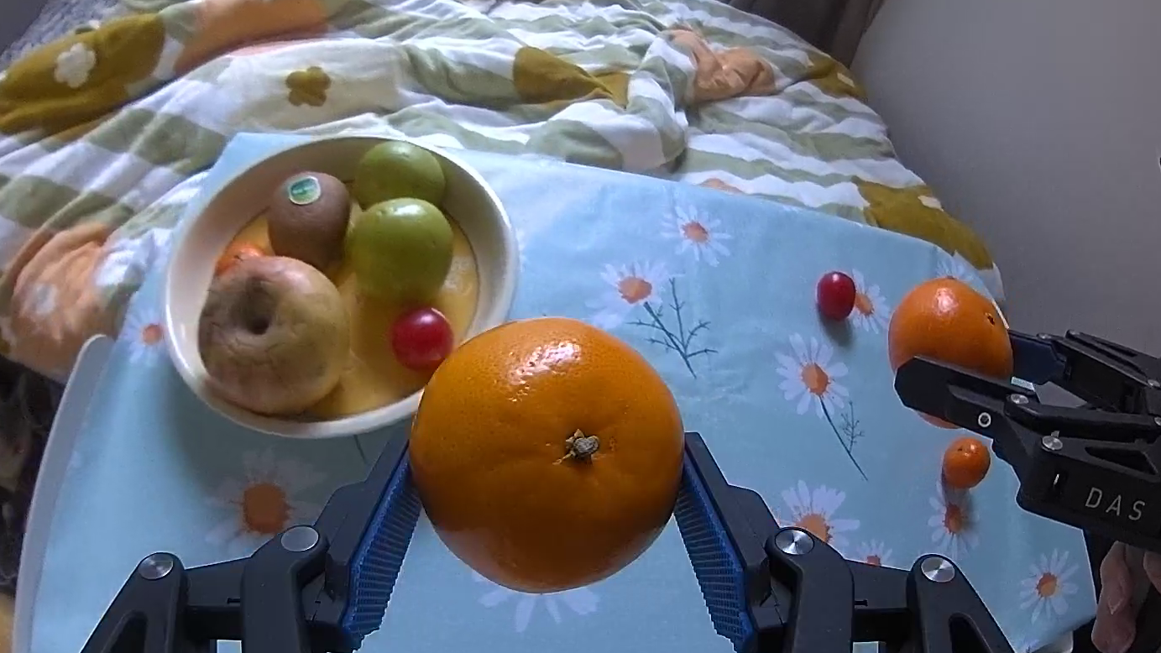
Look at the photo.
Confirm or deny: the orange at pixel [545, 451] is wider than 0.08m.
no
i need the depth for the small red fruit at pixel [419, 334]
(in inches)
Close to 9.4in.
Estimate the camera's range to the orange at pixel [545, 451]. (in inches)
Looks like 3.3in.
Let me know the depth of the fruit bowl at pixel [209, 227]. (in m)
The fruit bowl at pixel [209, 227] sits about 0.260m away.
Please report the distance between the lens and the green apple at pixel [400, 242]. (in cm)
It's about 24.3cm away.
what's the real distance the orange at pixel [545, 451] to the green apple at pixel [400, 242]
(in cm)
18.3cm or so.
